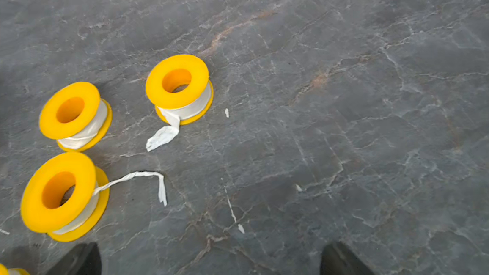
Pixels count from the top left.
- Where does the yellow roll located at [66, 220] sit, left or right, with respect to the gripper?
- left
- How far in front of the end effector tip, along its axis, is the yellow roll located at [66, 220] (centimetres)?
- It's 7.8 centimetres.
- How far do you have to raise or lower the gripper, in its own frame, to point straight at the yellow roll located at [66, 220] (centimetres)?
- You'd move 7.4 centimetres down.
